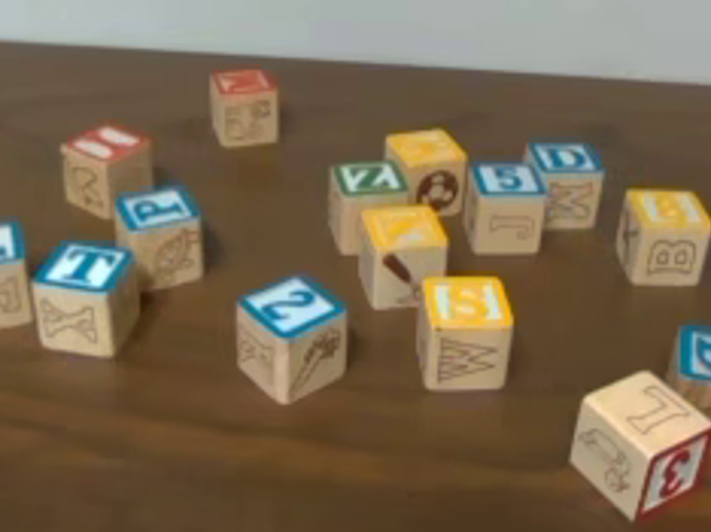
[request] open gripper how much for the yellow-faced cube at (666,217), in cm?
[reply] 3.7 cm.
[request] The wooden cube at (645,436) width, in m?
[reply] 0.044 m.
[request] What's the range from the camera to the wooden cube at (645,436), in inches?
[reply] 11.9 in.
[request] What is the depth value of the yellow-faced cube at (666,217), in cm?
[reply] 40.8 cm.
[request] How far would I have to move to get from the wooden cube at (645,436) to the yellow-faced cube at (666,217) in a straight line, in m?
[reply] 0.131 m.
